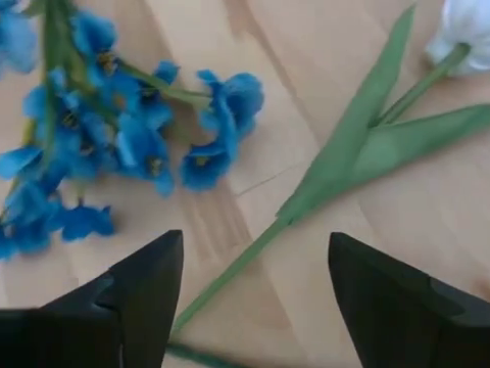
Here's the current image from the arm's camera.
Q1. Tell me: right or left, which way does the blue spray at <74, 133> have to move to be centred across the width of the photo?
A1. right

Q2. Would a 5.6 cm advance of the gripper push its fingertips past the spot where they're even with the blue spray at <74, 133>? Write 1 for yes and 0 for no.
A2. 1

